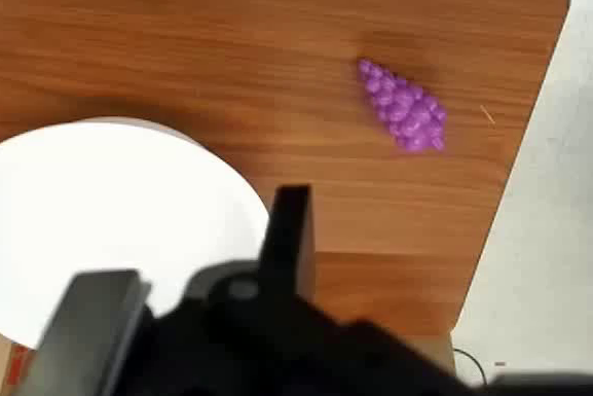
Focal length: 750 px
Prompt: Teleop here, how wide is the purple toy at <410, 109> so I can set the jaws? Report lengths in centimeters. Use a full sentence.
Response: The estimated width of the purple toy at <410, 109> is 3.5 cm.

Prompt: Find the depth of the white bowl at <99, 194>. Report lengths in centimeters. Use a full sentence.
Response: From the viewpoint of this photo, the white bowl at <99, 194> is 53.9 cm away.

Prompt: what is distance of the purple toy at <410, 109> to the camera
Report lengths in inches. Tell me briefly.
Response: The depth of the purple toy at <410, 109> is 19.8 in.

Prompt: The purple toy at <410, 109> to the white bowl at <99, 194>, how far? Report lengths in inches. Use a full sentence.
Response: The segment joining the purple toy at <410, 109> and the white bowl at <99, 194> has a length of 9.1 in.

